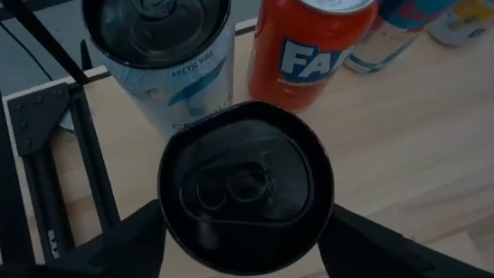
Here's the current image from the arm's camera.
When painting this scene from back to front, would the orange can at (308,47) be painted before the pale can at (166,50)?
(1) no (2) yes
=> 2
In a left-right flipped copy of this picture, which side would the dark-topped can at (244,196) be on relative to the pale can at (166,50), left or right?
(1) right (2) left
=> 2
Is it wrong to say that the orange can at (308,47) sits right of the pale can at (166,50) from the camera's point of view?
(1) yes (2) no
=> 2
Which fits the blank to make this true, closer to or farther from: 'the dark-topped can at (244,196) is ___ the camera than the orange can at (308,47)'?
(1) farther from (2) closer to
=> 2
